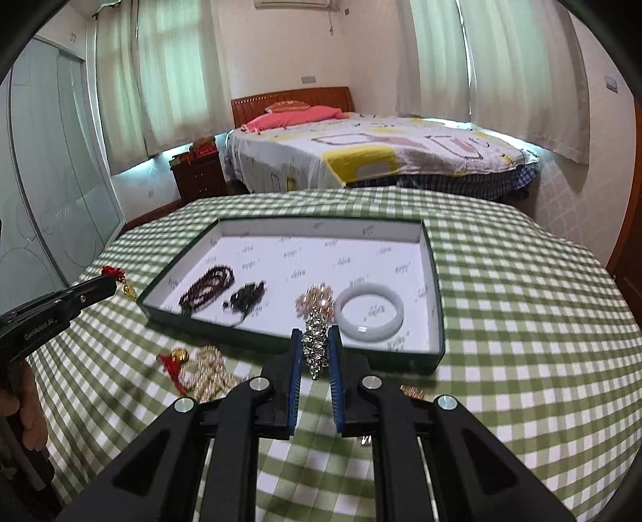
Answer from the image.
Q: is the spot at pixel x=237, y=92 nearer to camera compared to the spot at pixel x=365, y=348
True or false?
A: false
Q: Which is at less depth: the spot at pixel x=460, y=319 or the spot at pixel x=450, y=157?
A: the spot at pixel x=460, y=319
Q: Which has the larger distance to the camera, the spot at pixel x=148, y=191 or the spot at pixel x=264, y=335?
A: the spot at pixel x=148, y=191
